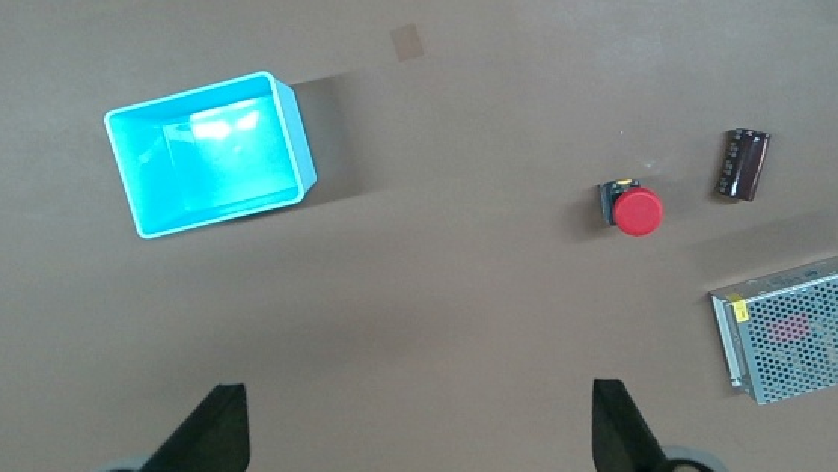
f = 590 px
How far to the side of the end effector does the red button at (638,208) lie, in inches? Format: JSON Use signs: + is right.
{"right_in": 5.9}

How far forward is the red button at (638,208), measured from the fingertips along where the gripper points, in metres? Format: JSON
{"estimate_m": 0.298}

